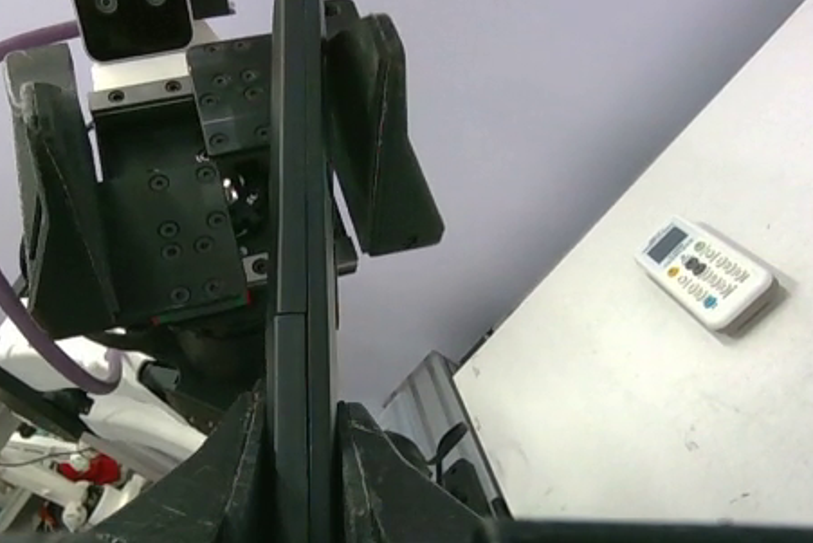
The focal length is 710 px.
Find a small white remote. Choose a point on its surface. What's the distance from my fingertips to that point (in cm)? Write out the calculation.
Where the fingertips would meet: pixel (301, 417), depth ≈ 14.9 cm
Small white remote: pixel (709, 276), depth ≈ 48.6 cm
Forward = object depth − fingertip depth = 48.6 − 14.9 = 33.7 cm
Right of the fingertips ≈ 27.5 cm
Down from the fingertips ≈ -5.4 cm
Total distance = √(forward² + right² + down²) = √(33.7² + 27.5² + (-5.4)²) = 43.8 cm
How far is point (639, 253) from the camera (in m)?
0.567
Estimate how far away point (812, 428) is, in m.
0.388
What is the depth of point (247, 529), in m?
0.086
